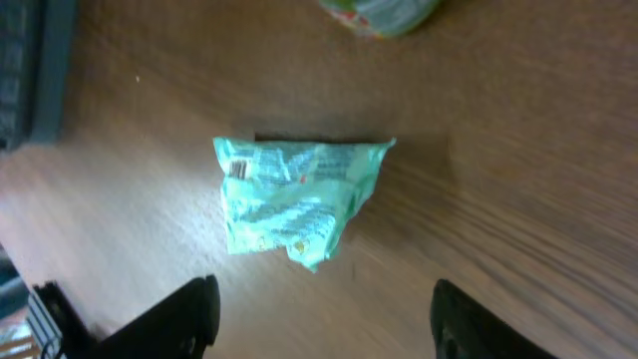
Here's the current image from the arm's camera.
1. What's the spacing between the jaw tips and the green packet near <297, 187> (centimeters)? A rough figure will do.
8 cm
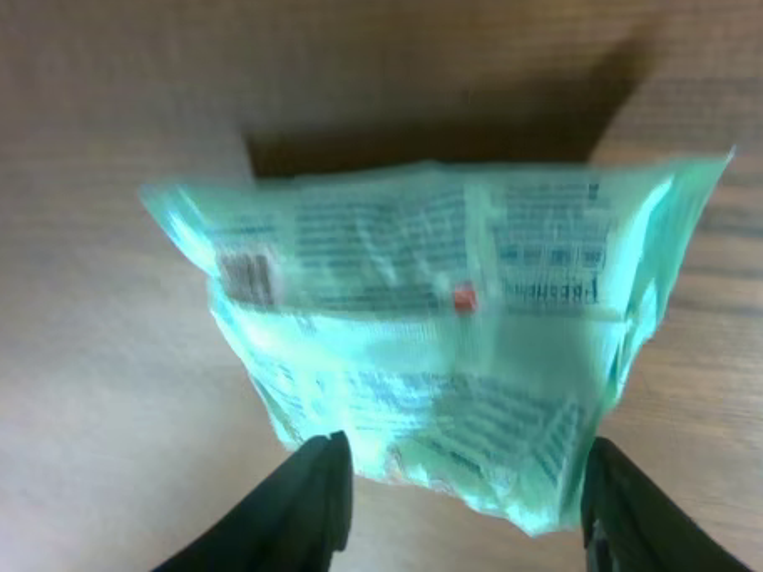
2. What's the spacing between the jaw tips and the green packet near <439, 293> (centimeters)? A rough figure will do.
3 cm
